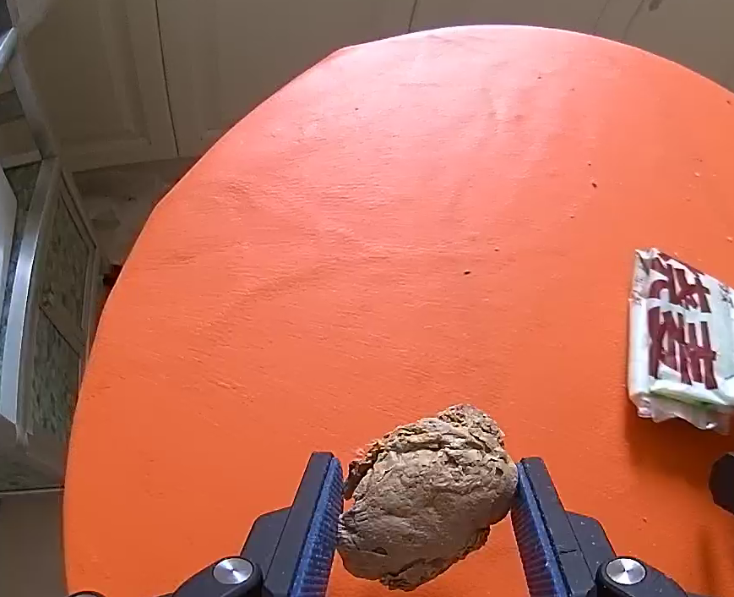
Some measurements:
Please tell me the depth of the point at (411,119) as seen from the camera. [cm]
~28.0 centimeters
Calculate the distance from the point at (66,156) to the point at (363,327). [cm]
~105.6 centimeters
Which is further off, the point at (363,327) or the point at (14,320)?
the point at (14,320)
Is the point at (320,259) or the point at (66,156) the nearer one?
the point at (320,259)
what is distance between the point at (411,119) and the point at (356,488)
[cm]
~22.0 centimeters
